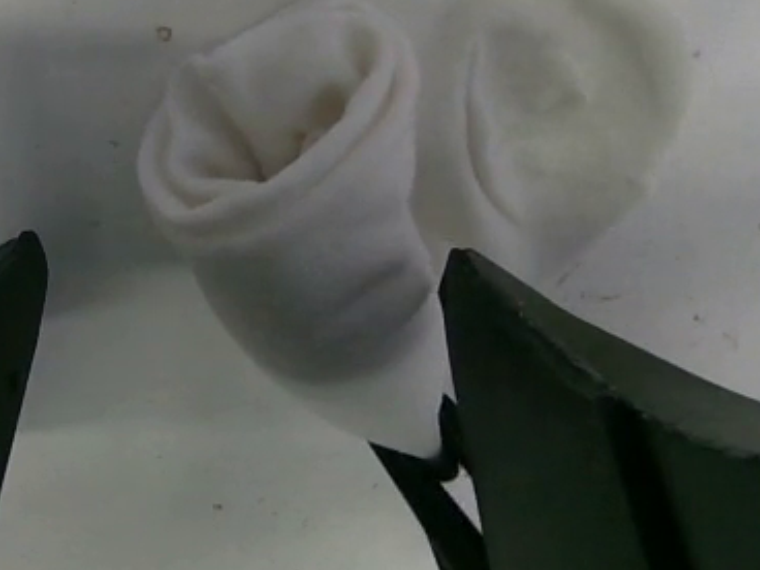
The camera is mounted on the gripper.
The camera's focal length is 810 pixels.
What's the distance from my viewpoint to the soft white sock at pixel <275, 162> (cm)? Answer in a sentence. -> The depth is 15.4cm.
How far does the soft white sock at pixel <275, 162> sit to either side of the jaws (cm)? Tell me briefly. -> Approximately 0.6cm right.
